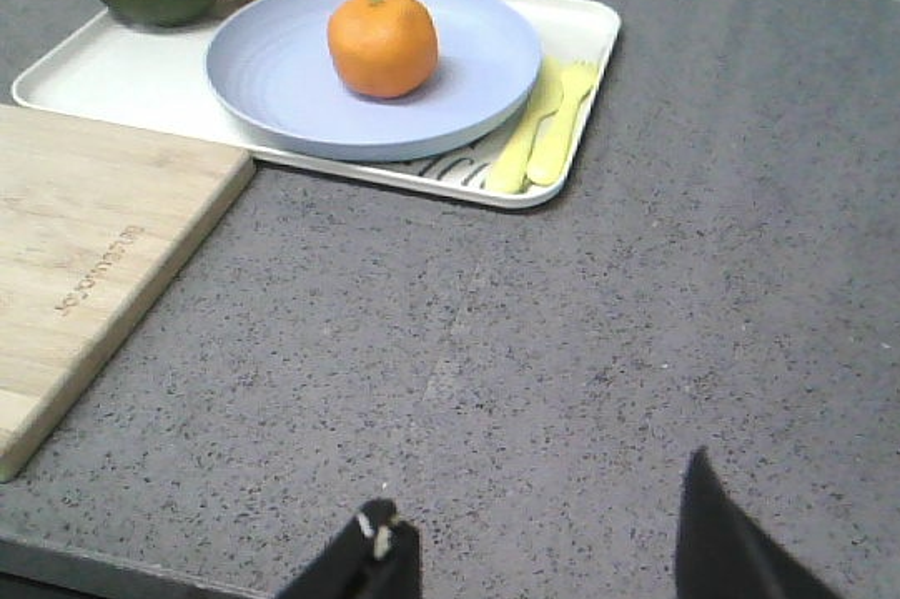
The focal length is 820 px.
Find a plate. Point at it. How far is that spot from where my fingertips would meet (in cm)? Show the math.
Where the fingertips would meet: pixel (548, 553), depth ~ 11.7 cm
Plate: pixel (271, 74), depth ~ 58.5 cm
Ahead = object depth - fingertip depth = 58.5 - 11.7 = 46.8 cm
Right of the fingertips ~ -18.4 cm
Down from the fingertips ~ -21.3 cm
Straight-line distance = sqrt(ahead**2 + right**2 + down**2) = sqrt(46.8**2 + (-18.4)**2 + (-21.3)**2) = 54.6 cm
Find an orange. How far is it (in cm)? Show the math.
Location: (383, 32)
Edge pixels: (333, 58), (434, 28)
Apparent size = sqrt((434 - 333)**2 + (58 - 28)**2) = 105 px
Physical size ~ 6.9 cm
Depth = focal length * physical size / apparent size = 820 * 6.9 / 105 = 53.9 cm
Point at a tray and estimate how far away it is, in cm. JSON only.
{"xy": [112, 72], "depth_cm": 58.4}
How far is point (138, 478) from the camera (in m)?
0.36
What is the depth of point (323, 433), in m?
0.38
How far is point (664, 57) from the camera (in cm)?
63.7
